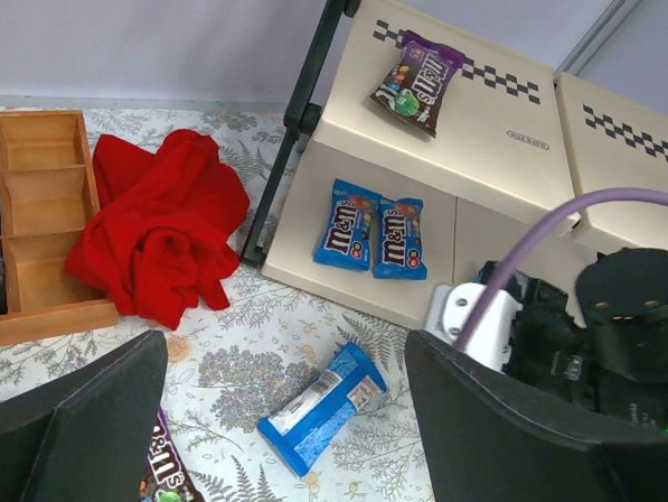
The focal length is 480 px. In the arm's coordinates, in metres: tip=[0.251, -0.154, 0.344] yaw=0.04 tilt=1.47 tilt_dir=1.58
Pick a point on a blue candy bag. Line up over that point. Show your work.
Blue candy bag: at (301, 428)
Where the gripper would land: (189, 501)
Error right in the image ≈ 0.098 m
Error up in the image ≈ 0.068 m
Image right, in the arm's axes = (cos(yaw), sin(yaw)) = (cos(0.04), sin(0.04)) = (0.999, 0.040)
Image up, in the arm's axes = (-sin(yaw), cos(yaw)) = (-0.040, 0.999)
Move = error right × image right + error up × image up = 0.098 × (0.999, 0.040) + 0.068 × (-0.040, 0.999) = (0.095, 0.072) m
Target = tip + move = (0.251, -0.154) + (0.095, 0.072) = (0.346, -0.082) m
Length of the move = √(0.095² + 0.072²) = 0.119 m
Lined up already (within 0.02 m)? 0.119 ≥ 0.02, so no
